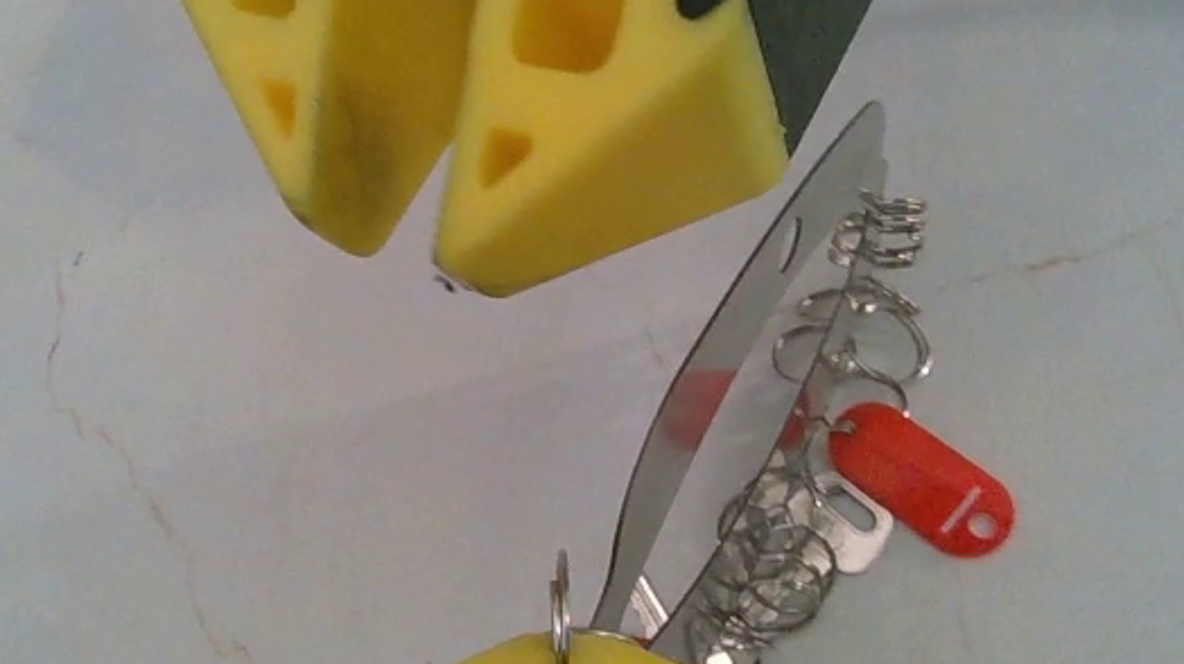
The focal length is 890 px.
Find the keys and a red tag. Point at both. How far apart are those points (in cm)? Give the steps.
Keys: pixel (848, 525), depth ~ 22.8 cm
Red tag: pixel (923, 484), depth ~ 22.0 cm
Gap across the image ~ 2.0 cm
Depth gap = 22.8 - 22.0 = 0.8 cm
Distance = sqrt(gap across the image**2 + depth gap**2) = sqrt(2.0**2 + 0.8**2) = 2.2 cm
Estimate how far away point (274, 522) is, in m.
0.28
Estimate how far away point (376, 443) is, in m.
0.28
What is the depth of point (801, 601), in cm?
22.5
